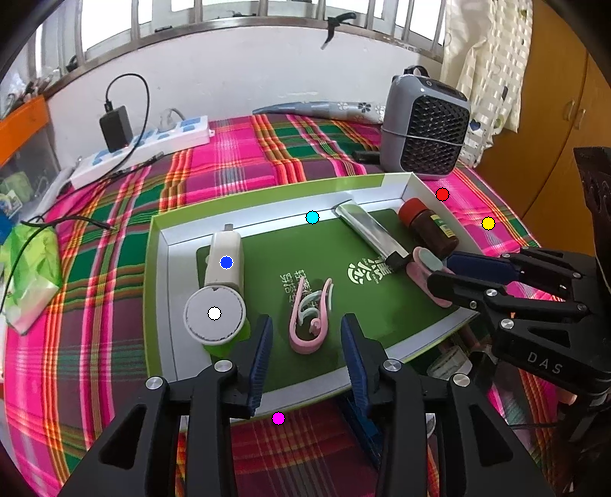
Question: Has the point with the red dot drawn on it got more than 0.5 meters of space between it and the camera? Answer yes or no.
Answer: no

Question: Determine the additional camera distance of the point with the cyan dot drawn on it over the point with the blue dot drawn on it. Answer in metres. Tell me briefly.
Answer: 0.071 meters more distance.

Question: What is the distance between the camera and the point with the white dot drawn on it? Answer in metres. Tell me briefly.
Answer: The camera is 0.112 meters from the point with the white dot drawn on it.

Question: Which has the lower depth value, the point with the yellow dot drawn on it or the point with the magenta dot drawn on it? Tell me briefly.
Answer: The point with the magenta dot drawn on it, by the look of it.

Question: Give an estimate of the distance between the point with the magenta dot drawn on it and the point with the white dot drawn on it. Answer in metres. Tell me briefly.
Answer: About 0.069 meters apart.

